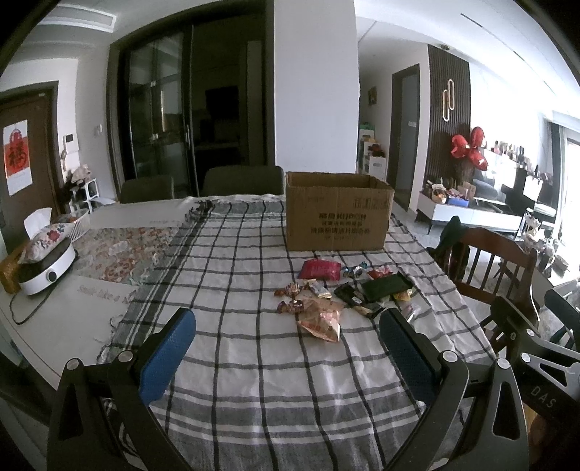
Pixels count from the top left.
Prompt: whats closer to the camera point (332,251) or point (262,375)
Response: point (262,375)

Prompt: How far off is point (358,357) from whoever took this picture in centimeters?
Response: 26.5 centimetres

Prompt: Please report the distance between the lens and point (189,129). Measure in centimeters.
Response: 149.0 centimetres

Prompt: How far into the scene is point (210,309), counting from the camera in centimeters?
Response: 34.8 centimetres

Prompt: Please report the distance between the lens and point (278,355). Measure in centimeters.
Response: 27.5 centimetres

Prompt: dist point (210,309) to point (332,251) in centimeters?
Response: 29.6 centimetres

